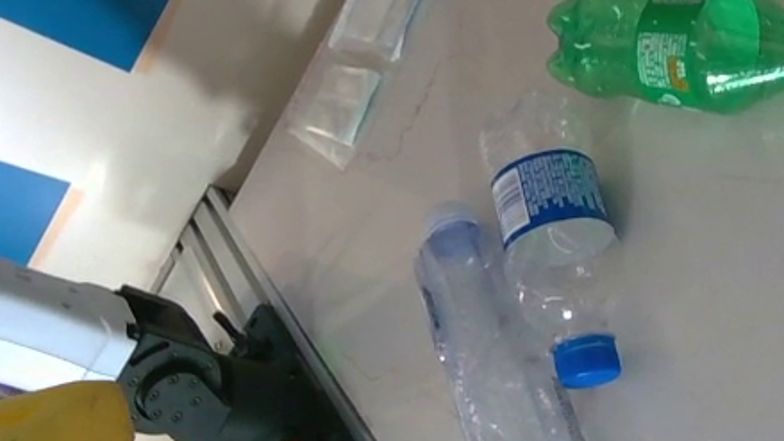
If a pointer landed on the blue cap at (588, 363) when it was meant for the green bottle at (724, 47), which direction would correct it, right or left?

right

Would a line sliding down from the top of the photo reach the blue cap at (588, 363) before the green bottle at (724, 47)?

no

From the camera's perspective, if the gripper moves sideways to knock the green bottle at (724, 47) aside, is the gripper side farthest from the green bottle at (724, 47) its left or right?

left

